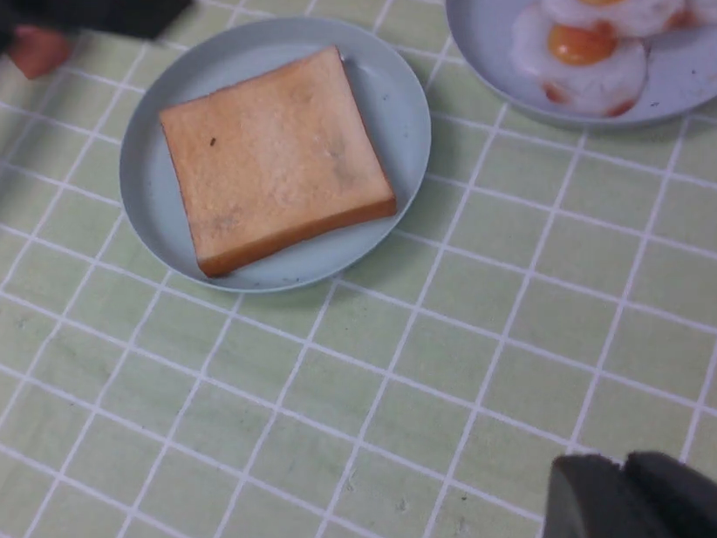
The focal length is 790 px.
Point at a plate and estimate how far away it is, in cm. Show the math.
Pixel: (265, 44)
Endpoints: (120, 154), (428, 154)
Span in the image = 428 - 120 = 308 px
Real span ~ 18.5 cm
Distance = focal length * real span / span in the image = 790 * 18.5 / 308 = 47.5 cm
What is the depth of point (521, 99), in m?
0.46
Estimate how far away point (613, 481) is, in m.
0.10
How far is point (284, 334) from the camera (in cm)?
43.7
